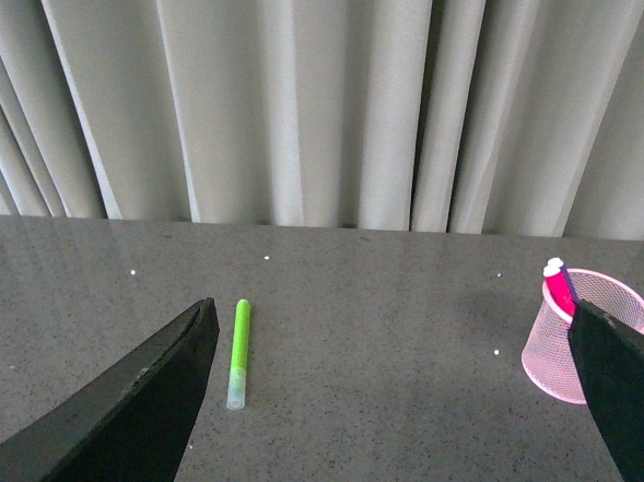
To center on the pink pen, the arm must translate right.
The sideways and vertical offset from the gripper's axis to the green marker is 12cm to the left and 26cm down.
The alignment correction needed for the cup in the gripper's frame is 18cm to the right and 24cm down.
